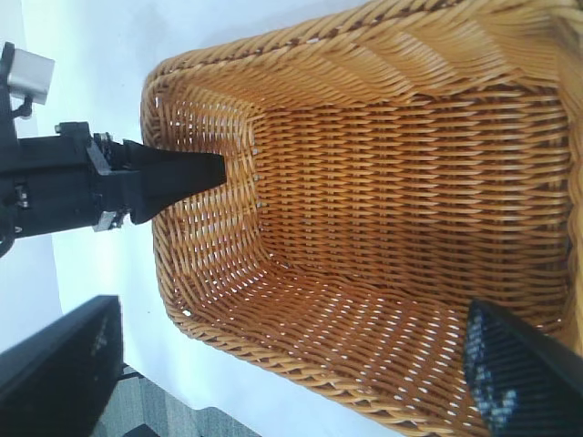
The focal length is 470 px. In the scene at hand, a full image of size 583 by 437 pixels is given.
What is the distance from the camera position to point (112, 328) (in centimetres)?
11.4

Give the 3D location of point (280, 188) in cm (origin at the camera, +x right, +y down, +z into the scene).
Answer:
(-1.1, -1.6, 35.4)

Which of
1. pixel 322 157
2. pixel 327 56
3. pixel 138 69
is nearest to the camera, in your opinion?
pixel 327 56

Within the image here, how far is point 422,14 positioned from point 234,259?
0.771ft

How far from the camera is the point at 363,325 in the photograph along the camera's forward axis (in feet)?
0.92

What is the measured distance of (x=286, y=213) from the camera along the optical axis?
1.164 feet

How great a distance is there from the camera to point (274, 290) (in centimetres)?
34.3

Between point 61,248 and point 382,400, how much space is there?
60.2 centimetres

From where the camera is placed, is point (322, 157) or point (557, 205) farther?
point (322, 157)

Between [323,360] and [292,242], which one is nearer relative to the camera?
[323,360]

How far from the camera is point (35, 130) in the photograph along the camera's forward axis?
0.67 metres

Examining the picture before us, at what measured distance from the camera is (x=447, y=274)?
0.28 metres

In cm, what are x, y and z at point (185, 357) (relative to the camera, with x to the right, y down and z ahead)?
(-11.8, 16.0, 50.8)

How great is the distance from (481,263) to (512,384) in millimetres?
172

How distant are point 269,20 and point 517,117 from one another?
0.19 m

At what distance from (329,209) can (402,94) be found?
9.6cm

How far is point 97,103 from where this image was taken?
543 millimetres

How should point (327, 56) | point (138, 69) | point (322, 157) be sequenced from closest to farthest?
1. point (327, 56)
2. point (322, 157)
3. point (138, 69)

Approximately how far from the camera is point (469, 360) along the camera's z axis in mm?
119

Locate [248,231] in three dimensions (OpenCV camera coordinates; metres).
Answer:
(-0.037, 0.018, 0.371)

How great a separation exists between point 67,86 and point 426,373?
54.5 cm

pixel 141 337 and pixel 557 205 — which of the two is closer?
pixel 557 205

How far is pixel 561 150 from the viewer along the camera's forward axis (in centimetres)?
22.8
